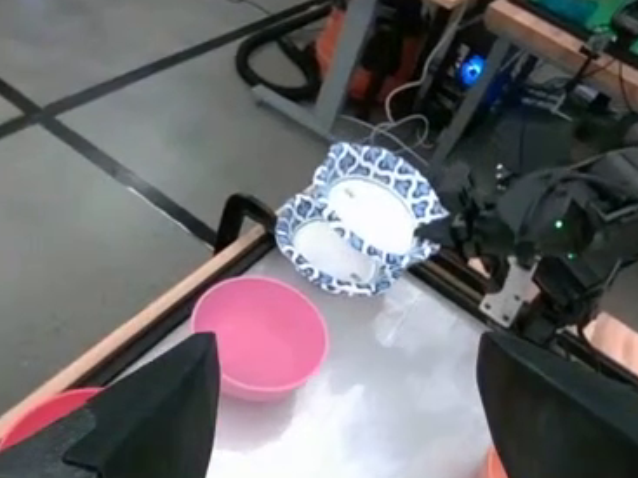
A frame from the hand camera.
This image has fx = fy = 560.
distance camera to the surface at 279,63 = 3.11 meters
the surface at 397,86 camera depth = 2.69 meters
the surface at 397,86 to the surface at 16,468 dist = 2.77 meters
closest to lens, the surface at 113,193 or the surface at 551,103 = the surface at 113,193
